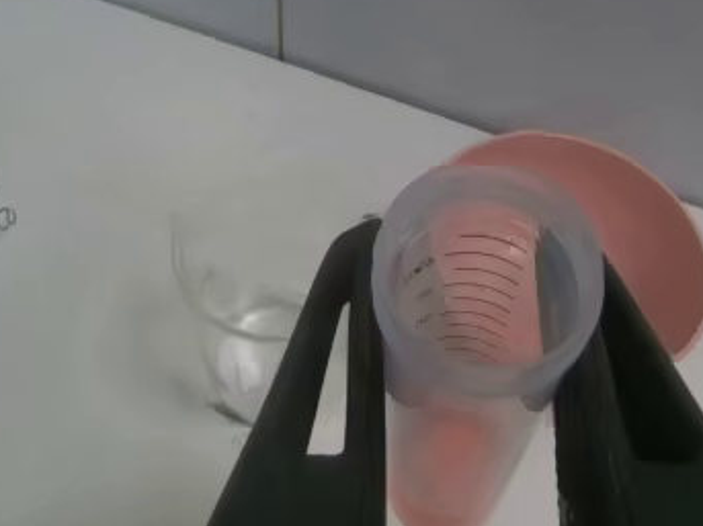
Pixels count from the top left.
Ranking point <17, 461> and the container near <232, 314> by depth, the farther comes out as the container near <232, 314>.
The depth of point <146, 191> is 41.0 centimetres.
The photo places point <290, 506> at a depth of 7.3 centimetres.
The direct distance between point <160, 64> and point <146, 191> works out to 11.1 centimetres.
Ranking point <160, 64> and point <3, 260> by depth, the farther comes out as point <160, 64>.
The camera sees point <115, 271> at a depth of 37.8 centimetres.
The z-distance from the camera to point <173, 334> is 35.9 centimetres.
From point <3, 260> to the container near <232, 314> it is 12.8 centimetres.
